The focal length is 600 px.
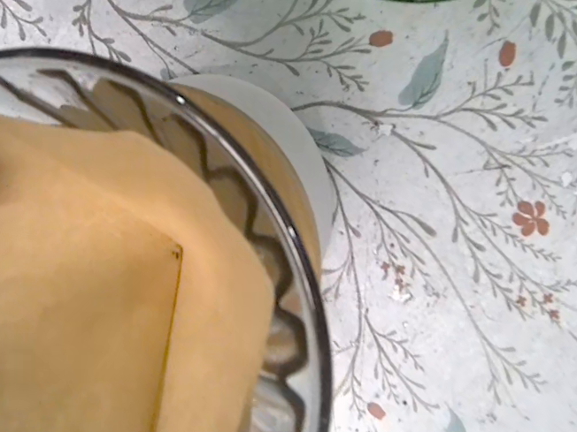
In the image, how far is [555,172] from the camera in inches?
9.75

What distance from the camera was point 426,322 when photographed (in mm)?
264

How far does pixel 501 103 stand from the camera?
0.24 meters

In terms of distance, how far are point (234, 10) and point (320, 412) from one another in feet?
0.60

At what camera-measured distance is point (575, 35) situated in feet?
0.78

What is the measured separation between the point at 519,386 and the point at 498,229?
0.06 m

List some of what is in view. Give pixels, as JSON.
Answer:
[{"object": "clear glass dripper", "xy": [288, 299]}, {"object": "brown paper coffee filter", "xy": [39, 354]}]

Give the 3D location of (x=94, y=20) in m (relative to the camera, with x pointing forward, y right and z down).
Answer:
(0.254, -0.088, -0.083)

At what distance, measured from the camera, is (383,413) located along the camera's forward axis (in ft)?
0.90

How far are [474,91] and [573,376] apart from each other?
0.12m

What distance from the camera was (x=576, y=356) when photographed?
0.26m

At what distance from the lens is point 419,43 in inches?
9.56

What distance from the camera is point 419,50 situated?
0.798 feet

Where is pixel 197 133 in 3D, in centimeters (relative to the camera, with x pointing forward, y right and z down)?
(10.8, -1.7, -1.5)
